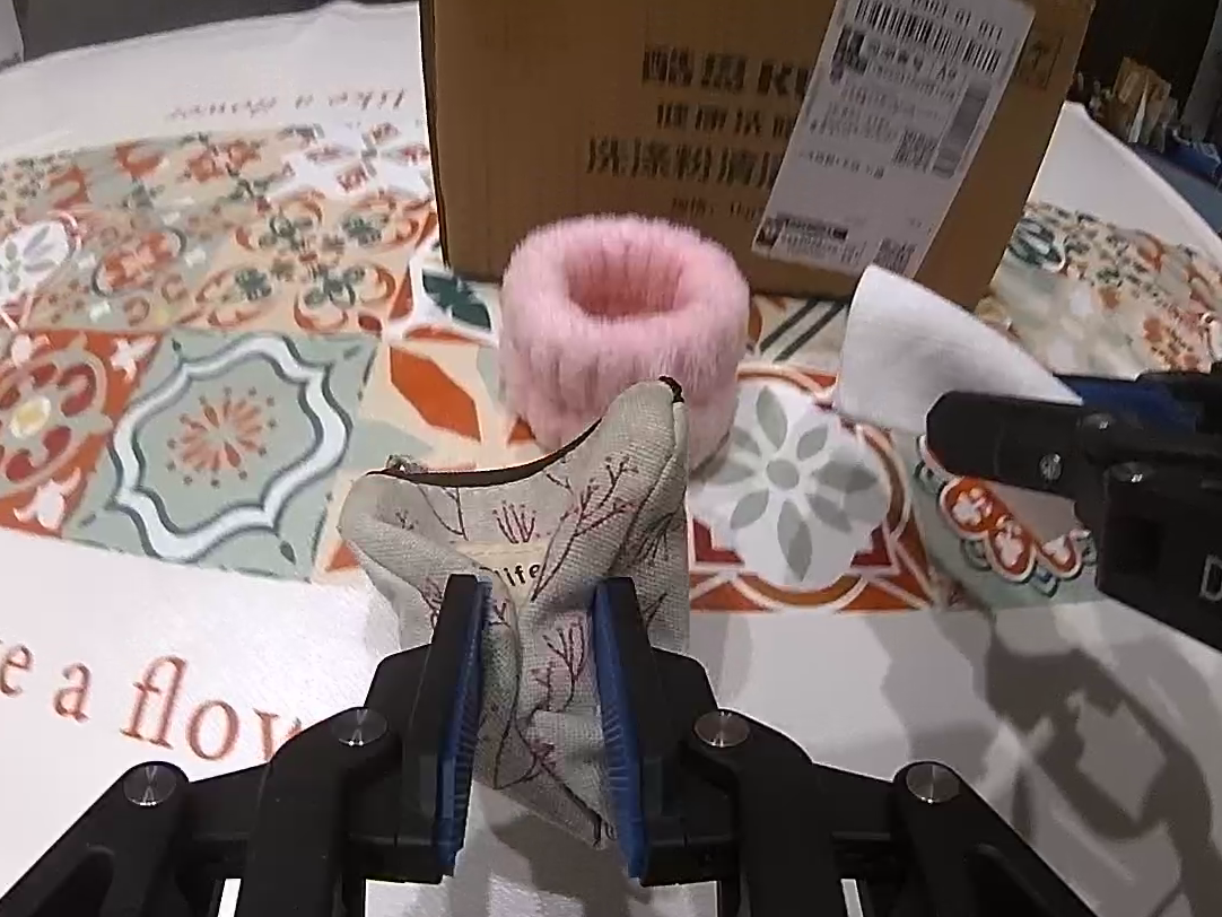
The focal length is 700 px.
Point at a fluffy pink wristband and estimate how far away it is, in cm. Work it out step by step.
Pixel: (631, 284)
Edges: (502, 321), (744, 350)
Apparent span = √((744 − 502)² + (350 − 321)²) = 244 px
True span ≈ 6.6 cm
Distance from the camera = focal length × true span / apparent span = 700 × 6.6 / 244 = 18.9 cm
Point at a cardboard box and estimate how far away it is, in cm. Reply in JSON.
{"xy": [593, 8], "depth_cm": 18.0}
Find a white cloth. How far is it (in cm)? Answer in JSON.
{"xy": [914, 345], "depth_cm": 14.3}
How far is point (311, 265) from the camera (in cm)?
27.3
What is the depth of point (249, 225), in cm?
29.5
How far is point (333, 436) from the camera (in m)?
0.213
